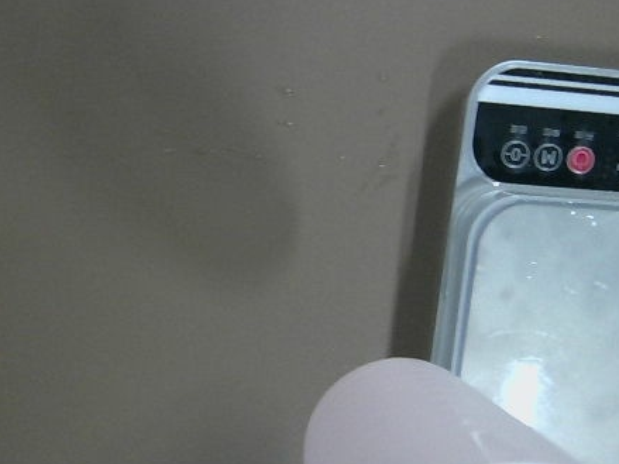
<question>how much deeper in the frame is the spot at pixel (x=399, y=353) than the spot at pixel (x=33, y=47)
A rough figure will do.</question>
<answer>49 mm</answer>
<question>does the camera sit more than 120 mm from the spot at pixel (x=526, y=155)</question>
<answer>yes</answer>
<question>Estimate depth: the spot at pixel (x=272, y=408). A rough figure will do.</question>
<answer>308 mm</answer>
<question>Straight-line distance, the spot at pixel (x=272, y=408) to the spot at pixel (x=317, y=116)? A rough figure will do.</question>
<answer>136 mm</answer>
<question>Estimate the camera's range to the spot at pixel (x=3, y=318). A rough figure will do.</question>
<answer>282 mm</answer>
